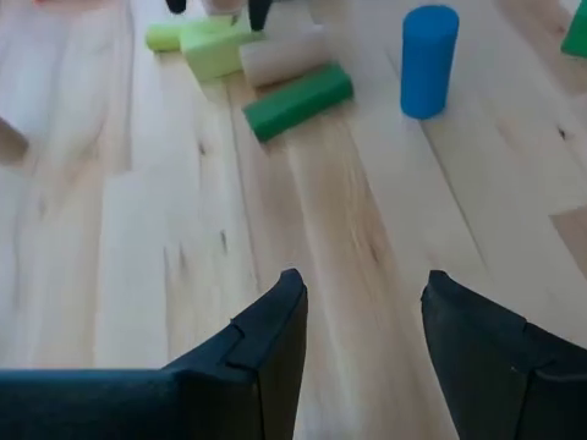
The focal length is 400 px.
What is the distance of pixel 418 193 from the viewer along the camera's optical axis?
228 mm

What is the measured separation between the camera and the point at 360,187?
23.9 cm

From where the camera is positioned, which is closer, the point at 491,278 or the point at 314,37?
the point at 491,278

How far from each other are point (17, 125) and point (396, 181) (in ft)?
1.016

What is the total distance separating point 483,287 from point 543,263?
34 millimetres

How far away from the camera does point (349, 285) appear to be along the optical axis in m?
0.212

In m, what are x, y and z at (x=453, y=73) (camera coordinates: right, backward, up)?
(0.110, -0.265, 0.101)

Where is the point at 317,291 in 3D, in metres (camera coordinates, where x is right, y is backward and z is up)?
(0.013, -0.214, -0.039)

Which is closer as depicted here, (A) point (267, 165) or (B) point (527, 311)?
(B) point (527, 311)

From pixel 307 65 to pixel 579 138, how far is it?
179 millimetres

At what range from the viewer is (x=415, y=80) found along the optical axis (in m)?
0.229

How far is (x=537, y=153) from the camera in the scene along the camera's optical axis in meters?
0.222

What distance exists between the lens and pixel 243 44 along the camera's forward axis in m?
0.283

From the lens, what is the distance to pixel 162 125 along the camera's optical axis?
0.994 feet

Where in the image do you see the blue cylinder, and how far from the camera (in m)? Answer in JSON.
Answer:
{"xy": [428, 60], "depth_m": 0.213}

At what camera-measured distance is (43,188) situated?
0.978ft

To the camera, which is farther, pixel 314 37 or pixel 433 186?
pixel 314 37

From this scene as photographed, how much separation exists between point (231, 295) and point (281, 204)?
0.062m
